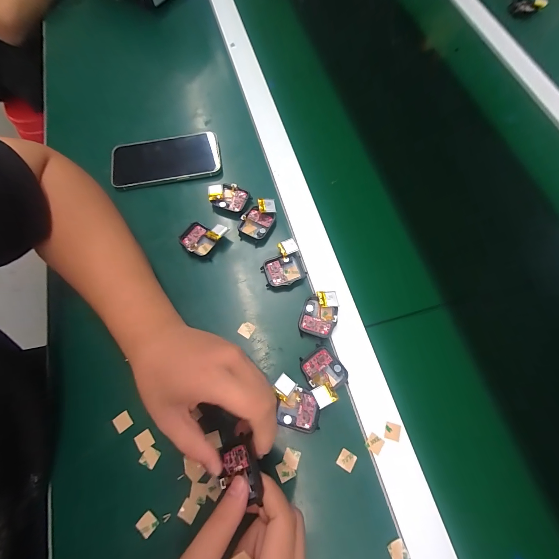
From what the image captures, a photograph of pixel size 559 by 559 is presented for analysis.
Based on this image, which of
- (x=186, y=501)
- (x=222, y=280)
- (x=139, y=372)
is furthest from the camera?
(x=222, y=280)

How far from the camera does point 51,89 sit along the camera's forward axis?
0.504 metres

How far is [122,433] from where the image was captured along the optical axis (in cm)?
27.9

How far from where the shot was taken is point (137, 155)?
0.390 meters

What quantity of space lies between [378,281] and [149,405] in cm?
76.7

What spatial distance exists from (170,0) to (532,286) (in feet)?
3.110

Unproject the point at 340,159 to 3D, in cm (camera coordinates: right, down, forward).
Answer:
(16.6, -32.8, 77.1)

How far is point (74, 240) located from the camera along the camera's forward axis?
273 mm

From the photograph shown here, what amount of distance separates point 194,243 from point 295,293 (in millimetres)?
135

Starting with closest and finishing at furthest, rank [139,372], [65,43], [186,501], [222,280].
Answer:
[139,372] → [186,501] → [222,280] → [65,43]

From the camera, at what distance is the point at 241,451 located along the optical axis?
22.2cm

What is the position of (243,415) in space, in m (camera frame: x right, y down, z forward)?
(-0.025, 0.093, 0.193)

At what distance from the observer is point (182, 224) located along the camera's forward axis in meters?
0.360

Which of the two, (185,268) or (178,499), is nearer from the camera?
(178,499)

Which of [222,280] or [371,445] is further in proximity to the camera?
[222,280]

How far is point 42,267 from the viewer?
0.309m

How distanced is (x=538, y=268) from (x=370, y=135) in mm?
482

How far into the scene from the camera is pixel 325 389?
275 millimetres

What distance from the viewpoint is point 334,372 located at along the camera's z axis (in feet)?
0.961

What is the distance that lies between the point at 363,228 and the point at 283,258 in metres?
0.608

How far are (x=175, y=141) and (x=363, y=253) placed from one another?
650 millimetres

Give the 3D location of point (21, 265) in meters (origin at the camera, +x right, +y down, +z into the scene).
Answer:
(-0.271, -0.014, 0.297)

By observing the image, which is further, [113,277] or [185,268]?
[185,268]
